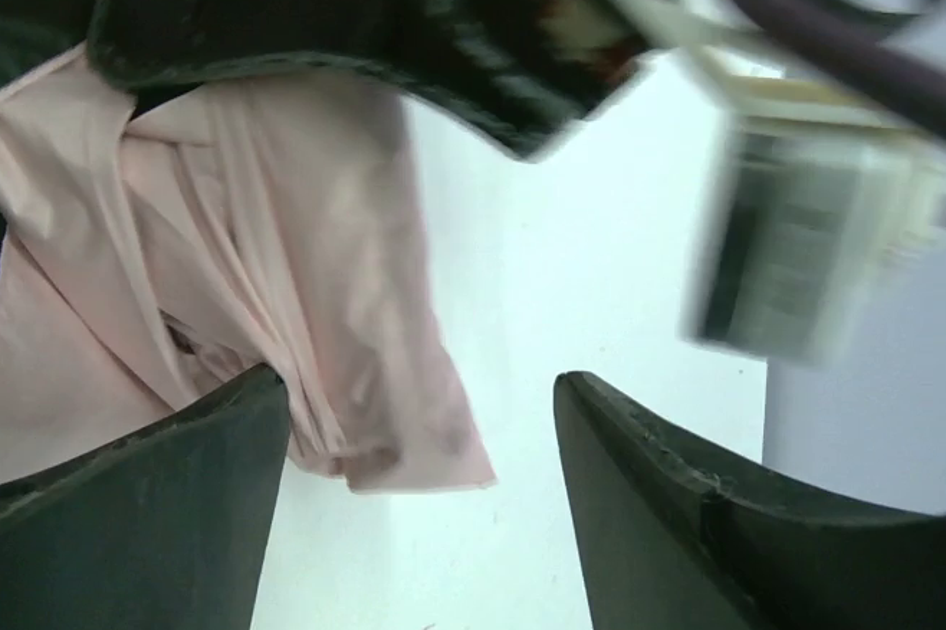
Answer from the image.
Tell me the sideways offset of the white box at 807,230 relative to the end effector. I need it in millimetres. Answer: Maybe 64 mm right.
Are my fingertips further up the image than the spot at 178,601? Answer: Yes.
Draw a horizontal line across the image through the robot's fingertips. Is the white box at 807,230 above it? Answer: Yes.
